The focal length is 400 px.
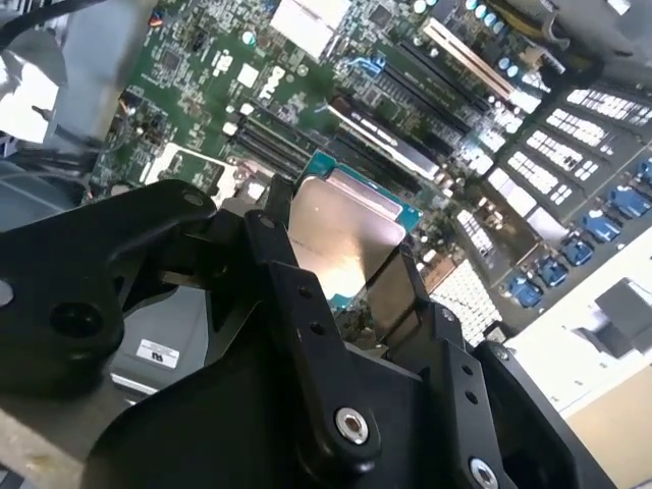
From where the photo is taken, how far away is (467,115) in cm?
32.7

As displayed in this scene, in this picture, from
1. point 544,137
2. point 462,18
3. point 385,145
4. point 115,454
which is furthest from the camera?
point 544,137

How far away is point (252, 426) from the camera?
2.52 inches

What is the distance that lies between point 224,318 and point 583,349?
551 millimetres

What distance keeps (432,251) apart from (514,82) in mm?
157

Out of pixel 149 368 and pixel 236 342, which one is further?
pixel 149 368

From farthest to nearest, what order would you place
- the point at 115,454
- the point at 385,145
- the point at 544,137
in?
1. the point at 544,137
2. the point at 385,145
3. the point at 115,454

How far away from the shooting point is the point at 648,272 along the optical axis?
1.388ft

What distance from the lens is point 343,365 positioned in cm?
7.3

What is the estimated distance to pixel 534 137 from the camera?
1.055ft

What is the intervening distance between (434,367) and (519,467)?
3.0 cm

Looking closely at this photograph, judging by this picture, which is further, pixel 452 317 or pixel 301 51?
pixel 301 51

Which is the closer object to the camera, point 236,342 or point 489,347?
point 236,342

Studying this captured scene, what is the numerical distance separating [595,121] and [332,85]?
0.187 metres

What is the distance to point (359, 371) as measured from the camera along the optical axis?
8.3 cm

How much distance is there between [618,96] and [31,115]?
14.71 inches

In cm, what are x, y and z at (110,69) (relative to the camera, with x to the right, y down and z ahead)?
(-17.1, -13.9, 31.8)

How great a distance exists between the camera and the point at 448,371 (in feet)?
0.290

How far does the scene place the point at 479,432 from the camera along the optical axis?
0.075 meters

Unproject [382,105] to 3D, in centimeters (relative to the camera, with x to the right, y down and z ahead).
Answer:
(4.6, -11.1, 32.1)

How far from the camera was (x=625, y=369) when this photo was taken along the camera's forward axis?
52.9cm

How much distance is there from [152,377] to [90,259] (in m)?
0.251

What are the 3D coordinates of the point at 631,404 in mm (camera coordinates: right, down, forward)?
(1436, 757, 1873)
